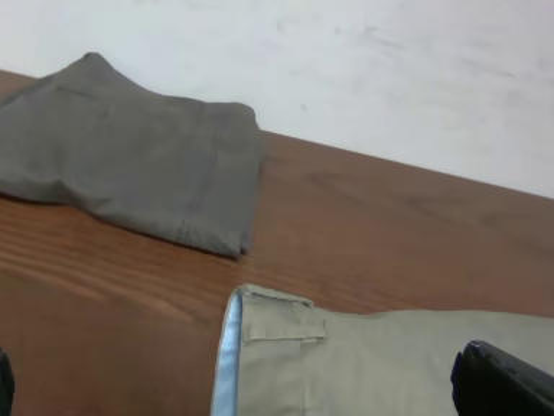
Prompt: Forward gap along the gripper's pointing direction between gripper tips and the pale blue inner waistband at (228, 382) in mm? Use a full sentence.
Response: In the pointing direction, the distance still to close between the jaws and the pale blue inner waistband at (228, 382) is 133 mm.

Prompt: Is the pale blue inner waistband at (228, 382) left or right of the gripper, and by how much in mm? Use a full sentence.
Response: The sideways correction needed to align the end effector with the pale blue inner waistband at (228, 382) is 3 mm left.

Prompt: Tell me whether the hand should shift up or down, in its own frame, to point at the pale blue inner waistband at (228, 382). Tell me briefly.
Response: It's down in the gripper's frame.

